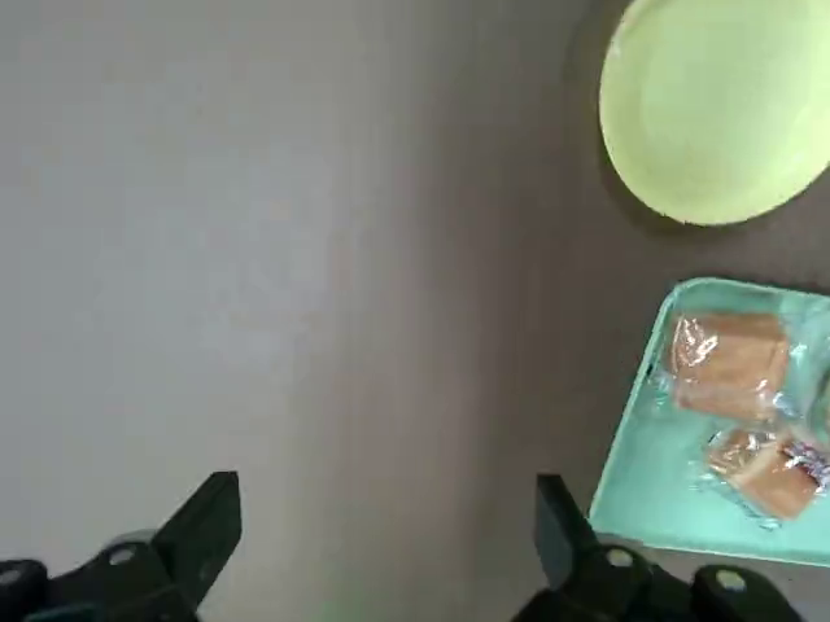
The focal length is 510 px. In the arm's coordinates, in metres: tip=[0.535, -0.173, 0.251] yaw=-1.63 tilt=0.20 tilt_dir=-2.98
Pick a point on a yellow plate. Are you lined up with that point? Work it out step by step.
Yellow plate: at (716, 84)
Spot straight below the gripper: (397, 280)
Error right in the picture ≈ 0.227 m
Error up in the picture ≈ 0.142 m
Picture right, in the arm's axes = (cos(yaw), sin(yaw)) = (cos(-1.63), sin(-1.63)) = (-0.059, -0.998)
Picture up, in the arm's axes = (-sin(yaw), cos(yaw)) = (0.998, -0.059)
Move = error right × picture right + error up × picture up = 0.227 × (-0.059, -0.998) + 0.142 × (0.998, -0.059) = (0.128, -0.235) m
Target = tip + move = (0.535, -0.173) + (0.128, -0.235) = (0.663, -0.408) m
Distance to move = √(0.128² + (-0.235)²) = 0.268 m
Lined up (within 0.02 m)? 0.268 ≥ 0.02, so no
